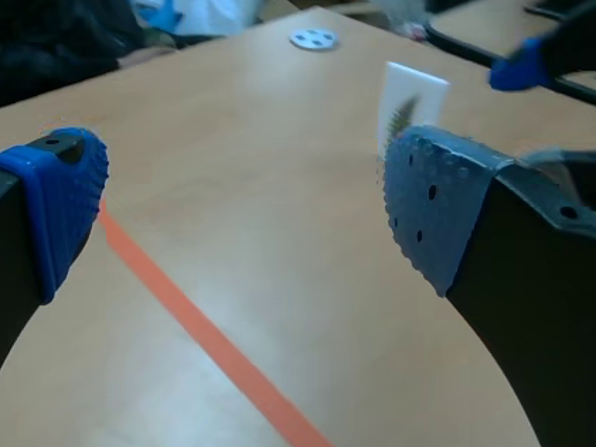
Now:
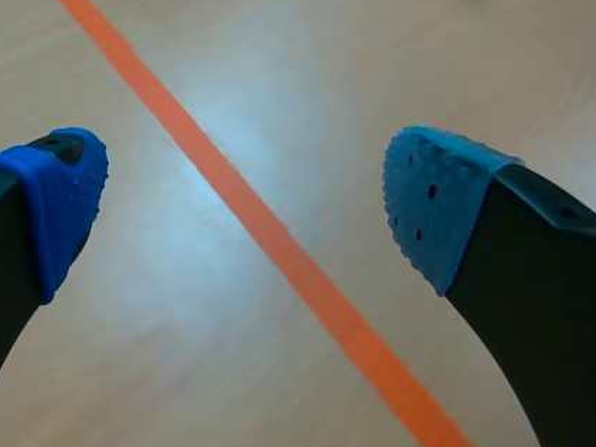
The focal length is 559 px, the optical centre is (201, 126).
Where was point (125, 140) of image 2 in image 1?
[144, 336]
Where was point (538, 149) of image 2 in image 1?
hidden
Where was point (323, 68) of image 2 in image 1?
[312, 262]
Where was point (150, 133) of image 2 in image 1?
[167, 328]
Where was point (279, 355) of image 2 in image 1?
out of view
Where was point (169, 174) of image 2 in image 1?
[186, 366]
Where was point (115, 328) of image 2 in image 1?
out of view
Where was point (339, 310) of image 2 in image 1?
out of view
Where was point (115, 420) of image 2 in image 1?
out of view
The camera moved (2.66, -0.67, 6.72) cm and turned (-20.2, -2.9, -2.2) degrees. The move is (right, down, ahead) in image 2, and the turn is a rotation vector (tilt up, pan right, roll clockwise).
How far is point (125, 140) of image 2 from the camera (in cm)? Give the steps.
Match in image 1: (144, 336)
Lens distortion: small
With the camera's turn undone = (144, 336) rotated by (20.2, 2.9, 2.2) degrees = (172, 128)
Disparity in x = 172 - 125 = 47 px
Pixels from centre = 172 - 201 = -29 px
Depth = (focal length · move right - pixels from centre · move ahead) / disparity = (559 · 2.66 - (-29) · 6.72) / 47 = (1486.94 - (-194.88)) / 47 = 1681.82 / 47 = 35.8 cm
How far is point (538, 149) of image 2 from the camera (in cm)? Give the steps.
Match in image 1: hidden, so can't triangulate
Estimated depth ≈ 35.3 cm
